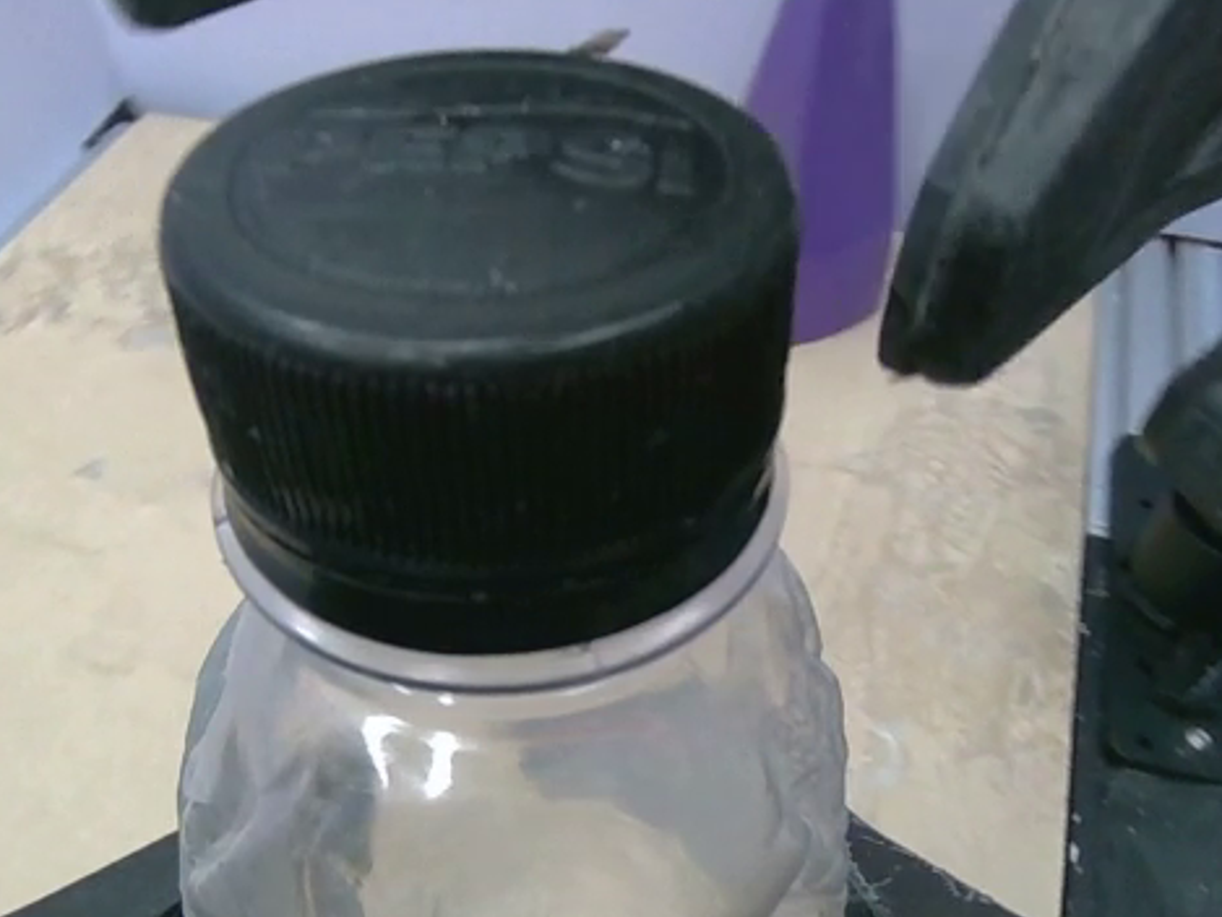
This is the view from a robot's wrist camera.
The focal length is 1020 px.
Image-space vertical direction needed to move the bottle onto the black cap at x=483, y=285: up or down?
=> up
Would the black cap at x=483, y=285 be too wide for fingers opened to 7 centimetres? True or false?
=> false
